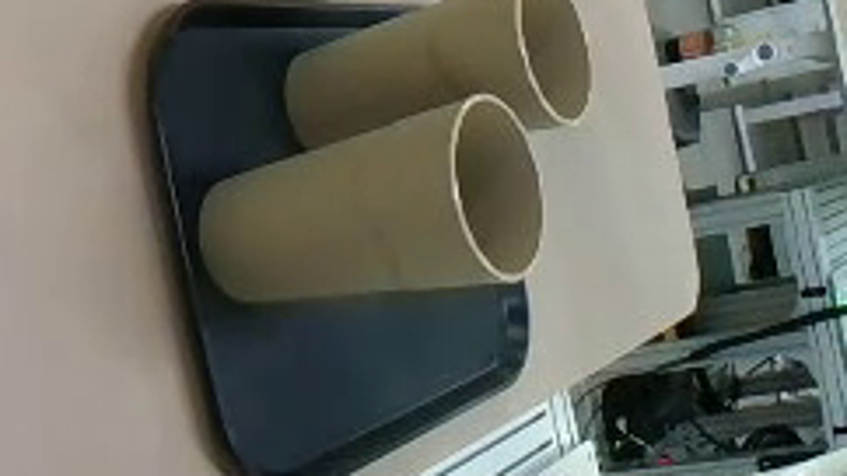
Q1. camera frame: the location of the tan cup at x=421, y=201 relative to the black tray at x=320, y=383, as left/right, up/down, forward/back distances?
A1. right by 74 millimeters; up by 99 millimeters; back by 131 millimeters

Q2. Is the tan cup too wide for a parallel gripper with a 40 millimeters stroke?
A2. yes

